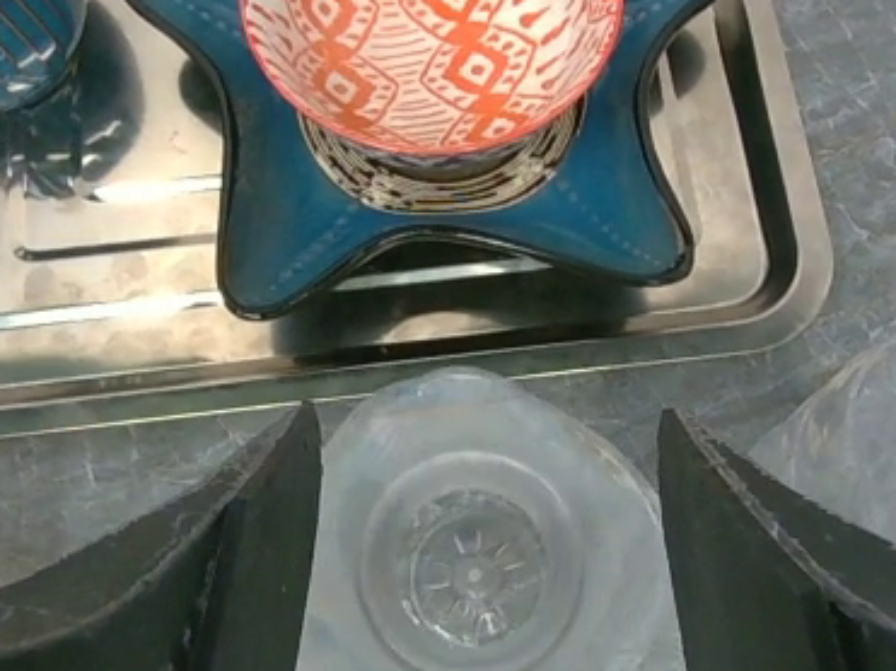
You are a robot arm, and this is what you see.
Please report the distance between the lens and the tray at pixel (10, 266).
The depth is 13 in.
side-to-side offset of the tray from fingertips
Estimate: 7 in left.
